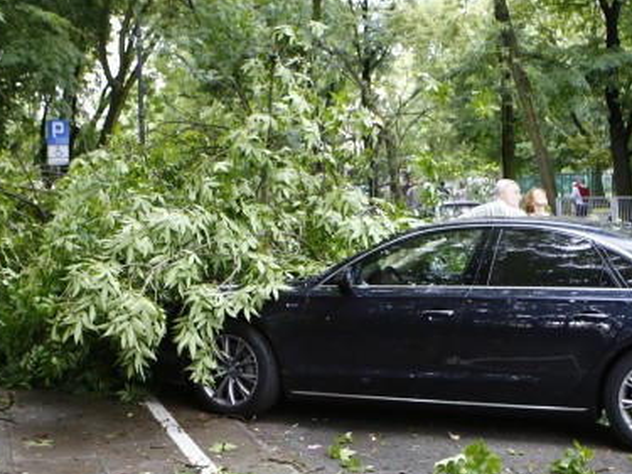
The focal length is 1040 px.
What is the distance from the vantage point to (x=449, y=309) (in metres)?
7.11

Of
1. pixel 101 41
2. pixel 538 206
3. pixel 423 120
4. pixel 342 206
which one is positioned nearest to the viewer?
pixel 342 206

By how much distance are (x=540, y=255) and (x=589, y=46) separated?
19.5 metres

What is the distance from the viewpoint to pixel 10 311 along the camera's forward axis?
9284 millimetres

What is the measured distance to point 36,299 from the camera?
867 centimetres

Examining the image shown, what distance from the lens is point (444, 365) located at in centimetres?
712

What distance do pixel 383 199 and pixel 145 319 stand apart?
278 centimetres

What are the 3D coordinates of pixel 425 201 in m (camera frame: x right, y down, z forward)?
(1.06, -0.34, 9.96)

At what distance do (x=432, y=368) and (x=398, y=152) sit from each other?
405 centimetres

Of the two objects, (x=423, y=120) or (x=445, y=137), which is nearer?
(x=423, y=120)

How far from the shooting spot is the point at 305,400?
313 inches

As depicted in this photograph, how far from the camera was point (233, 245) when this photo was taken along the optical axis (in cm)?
792

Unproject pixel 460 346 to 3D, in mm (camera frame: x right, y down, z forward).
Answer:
(988, 743, 7060)

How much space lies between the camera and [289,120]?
861 centimetres

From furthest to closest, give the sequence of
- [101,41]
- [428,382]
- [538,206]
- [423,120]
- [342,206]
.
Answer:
[101,41]
[423,120]
[538,206]
[342,206]
[428,382]

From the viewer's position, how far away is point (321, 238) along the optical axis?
8.78m

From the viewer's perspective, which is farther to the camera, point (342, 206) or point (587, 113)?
point (587, 113)

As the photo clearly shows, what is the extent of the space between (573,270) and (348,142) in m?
2.67

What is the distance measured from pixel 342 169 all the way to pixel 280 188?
679 millimetres

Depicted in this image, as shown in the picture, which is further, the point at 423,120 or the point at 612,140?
the point at 612,140

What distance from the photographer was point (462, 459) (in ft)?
19.7

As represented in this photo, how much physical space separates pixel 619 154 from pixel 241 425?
66.8ft

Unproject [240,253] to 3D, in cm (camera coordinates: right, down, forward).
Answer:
(-57, 12, 791)
